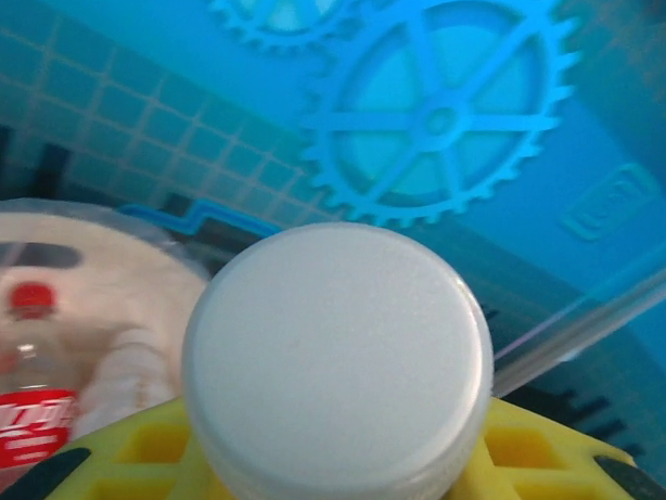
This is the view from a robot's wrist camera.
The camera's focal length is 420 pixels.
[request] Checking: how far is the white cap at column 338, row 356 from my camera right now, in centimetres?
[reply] 5.6 centimeters
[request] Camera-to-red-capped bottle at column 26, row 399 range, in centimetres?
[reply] 27.6 centimeters
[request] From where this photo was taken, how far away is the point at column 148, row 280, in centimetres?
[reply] 35.1 centimeters
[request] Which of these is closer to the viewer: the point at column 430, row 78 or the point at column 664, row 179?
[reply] The point at column 430, row 78
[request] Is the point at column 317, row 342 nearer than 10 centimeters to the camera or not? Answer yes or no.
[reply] Yes
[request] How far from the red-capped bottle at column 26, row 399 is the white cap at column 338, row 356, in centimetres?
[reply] 31.2 centimeters
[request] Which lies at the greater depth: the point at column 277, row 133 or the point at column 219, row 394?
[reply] The point at column 277, row 133
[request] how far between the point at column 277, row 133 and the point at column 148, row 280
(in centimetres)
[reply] 17.4 centimeters
